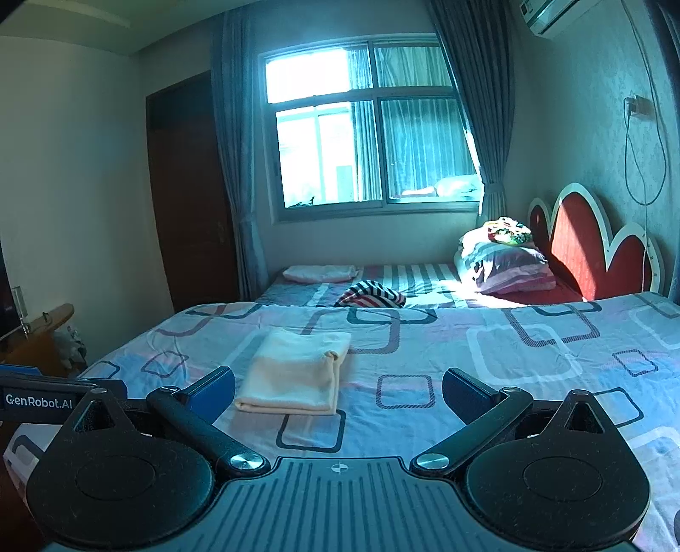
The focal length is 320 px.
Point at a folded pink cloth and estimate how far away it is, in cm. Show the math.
Pixel: (318, 273)
Endpoints: (282, 274), (358, 274)
Apparent span = 358 - 282 = 76 px
Physical span: about 53.2 cm
Depth = focal length * physical span / apparent span = 320 * 53.2 / 76 = 224.0 cm
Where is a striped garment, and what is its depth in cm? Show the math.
Pixel: (374, 295)
Endpoints: (343, 293), (402, 294)
Apparent span = sqrt((402 - 343)^2 + (294 - 293)^2) = 59 px
Physical span: about 27.2 cm
Depth = focal length * physical span / apparent span = 320 * 27.2 / 59 = 147.5 cm
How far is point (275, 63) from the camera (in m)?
2.12
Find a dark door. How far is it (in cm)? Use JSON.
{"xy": [191, 191], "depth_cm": 244.0}
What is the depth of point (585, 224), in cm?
130.1
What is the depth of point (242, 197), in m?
2.28
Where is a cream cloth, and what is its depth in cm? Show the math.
Pixel: (295, 372)
Endpoints: (247, 369), (339, 374)
Apparent span = sqrt((339 - 247)^2 + (374 - 369)^2) = 92 px
Physical span: about 18.3 cm
Depth = focal length * physical span / apparent span = 320 * 18.3 / 92 = 63.7 cm
